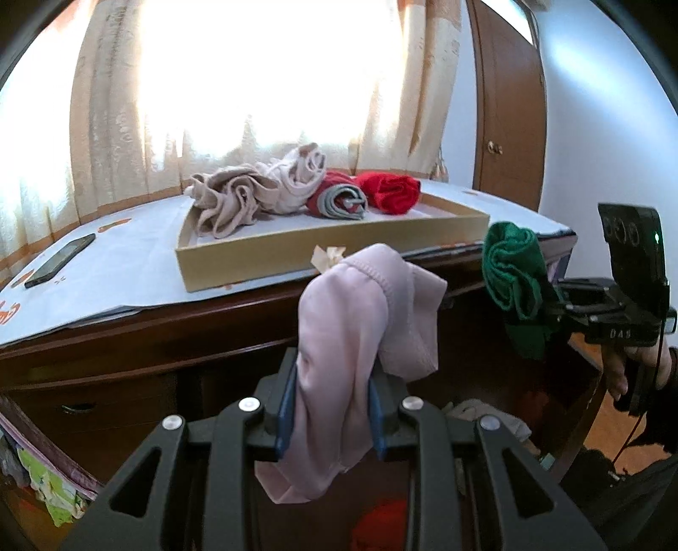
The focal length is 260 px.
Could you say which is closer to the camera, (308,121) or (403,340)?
(403,340)

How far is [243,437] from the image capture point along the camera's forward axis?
6.2cm

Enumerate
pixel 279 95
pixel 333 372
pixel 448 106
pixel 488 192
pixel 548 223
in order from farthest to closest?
1. pixel 488 192
2. pixel 448 106
3. pixel 279 95
4. pixel 548 223
5. pixel 333 372

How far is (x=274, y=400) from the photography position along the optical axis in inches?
3.11

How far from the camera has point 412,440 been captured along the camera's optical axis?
0.215 ft

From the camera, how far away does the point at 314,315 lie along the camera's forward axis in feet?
0.335

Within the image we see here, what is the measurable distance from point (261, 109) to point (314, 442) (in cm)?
69.9

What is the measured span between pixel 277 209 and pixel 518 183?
141.9 centimetres

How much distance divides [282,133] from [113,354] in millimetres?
654

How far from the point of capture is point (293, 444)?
8.4 centimetres

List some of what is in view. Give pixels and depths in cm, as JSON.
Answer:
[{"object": "pink underwear", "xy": [360, 338], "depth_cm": 9.9}, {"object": "box", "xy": [297, 249], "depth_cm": 17.1}]

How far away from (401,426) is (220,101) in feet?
2.325

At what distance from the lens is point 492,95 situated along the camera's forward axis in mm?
763

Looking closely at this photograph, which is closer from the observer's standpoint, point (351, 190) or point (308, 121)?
point (351, 190)

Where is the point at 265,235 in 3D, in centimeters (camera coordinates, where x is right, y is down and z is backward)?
(-4.2, -3.5, -15.7)

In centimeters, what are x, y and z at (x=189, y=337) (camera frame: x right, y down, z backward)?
(-9.0, 2.9, -14.5)

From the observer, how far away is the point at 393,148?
0.726 meters

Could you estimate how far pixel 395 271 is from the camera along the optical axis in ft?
0.372
